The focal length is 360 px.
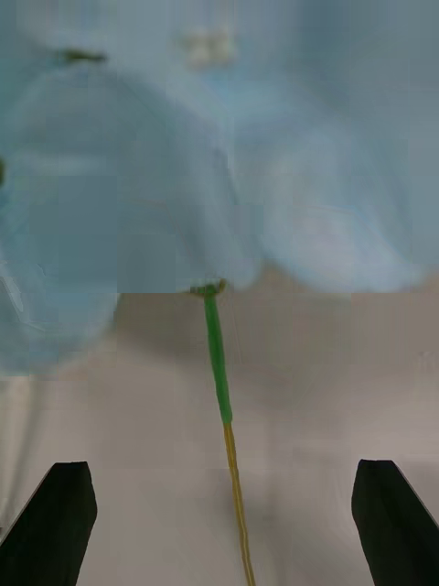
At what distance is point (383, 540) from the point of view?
0.280ft

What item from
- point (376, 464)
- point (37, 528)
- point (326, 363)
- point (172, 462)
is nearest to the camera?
point (37, 528)

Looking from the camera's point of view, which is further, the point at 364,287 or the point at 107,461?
the point at 107,461

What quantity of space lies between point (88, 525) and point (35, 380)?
9.3 cm

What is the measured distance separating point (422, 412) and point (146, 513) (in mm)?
116

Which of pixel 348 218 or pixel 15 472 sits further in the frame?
pixel 15 472

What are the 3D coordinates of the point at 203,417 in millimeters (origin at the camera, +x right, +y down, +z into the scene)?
(-4, 48, 138)

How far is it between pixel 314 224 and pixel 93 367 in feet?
0.358

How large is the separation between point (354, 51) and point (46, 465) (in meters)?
0.210

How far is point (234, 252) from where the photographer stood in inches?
5.02

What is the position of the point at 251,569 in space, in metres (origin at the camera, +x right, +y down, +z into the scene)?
(0.014, 0.104, 0.134)

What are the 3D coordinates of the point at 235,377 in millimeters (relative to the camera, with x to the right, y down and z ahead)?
(8, 31, 133)

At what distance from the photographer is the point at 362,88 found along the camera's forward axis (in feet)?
0.360

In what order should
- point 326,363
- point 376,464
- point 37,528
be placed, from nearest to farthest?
1. point 37,528
2. point 376,464
3. point 326,363

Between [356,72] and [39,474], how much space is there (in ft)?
0.697

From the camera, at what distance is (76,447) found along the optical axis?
163 millimetres

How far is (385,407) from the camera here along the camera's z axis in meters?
0.114

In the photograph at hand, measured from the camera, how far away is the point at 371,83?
109 mm

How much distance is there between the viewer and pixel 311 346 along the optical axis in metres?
0.122

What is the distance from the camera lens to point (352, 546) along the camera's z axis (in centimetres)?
12.0

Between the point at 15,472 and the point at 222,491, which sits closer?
the point at 222,491

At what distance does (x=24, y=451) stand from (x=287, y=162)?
0.589 feet

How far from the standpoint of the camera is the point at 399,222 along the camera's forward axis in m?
0.109
